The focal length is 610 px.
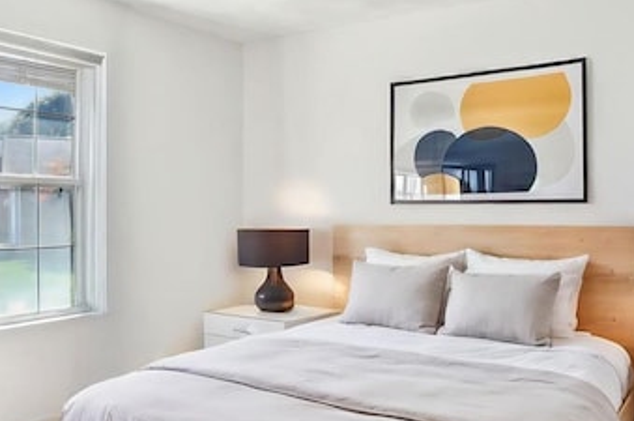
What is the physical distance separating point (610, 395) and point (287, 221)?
8.86 feet

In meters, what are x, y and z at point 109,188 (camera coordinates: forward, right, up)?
(3.86, -1.30, 0.14)

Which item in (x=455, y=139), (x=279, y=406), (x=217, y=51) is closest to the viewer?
(x=279, y=406)

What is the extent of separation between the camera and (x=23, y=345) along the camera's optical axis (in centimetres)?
341

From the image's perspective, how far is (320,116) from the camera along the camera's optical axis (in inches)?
177

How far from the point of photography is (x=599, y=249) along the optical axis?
333 cm

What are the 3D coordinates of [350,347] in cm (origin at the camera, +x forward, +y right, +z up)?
(281, 16, -63)

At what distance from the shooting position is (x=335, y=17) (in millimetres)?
4176

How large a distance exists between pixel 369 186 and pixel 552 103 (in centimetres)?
134

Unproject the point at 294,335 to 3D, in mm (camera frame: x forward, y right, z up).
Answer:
(3135, -112, -646)

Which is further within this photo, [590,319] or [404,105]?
[404,105]

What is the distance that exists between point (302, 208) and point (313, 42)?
1.24 m

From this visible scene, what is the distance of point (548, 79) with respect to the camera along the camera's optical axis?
3552 mm

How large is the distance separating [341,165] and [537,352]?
6.83ft

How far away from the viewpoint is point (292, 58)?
462 centimetres

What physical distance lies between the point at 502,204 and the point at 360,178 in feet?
3.43

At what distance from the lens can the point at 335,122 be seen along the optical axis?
14.5ft

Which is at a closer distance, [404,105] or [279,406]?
[279,406]

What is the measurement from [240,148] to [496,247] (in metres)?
2.20

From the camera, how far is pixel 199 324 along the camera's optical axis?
4449mm

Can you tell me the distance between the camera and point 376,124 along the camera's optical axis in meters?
4.23

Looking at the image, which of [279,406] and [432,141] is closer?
[279,406]

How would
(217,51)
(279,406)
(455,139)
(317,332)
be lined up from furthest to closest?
(217,51) > (455,139) > (317,332) > (279,406)
